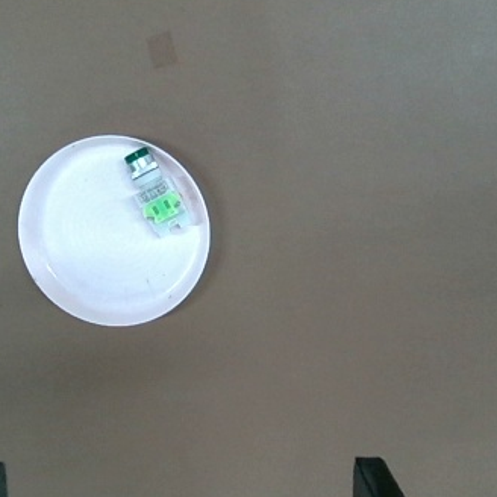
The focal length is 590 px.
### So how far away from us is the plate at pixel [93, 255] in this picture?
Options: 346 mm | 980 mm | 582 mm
582 mm

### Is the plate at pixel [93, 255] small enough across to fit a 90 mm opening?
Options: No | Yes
No

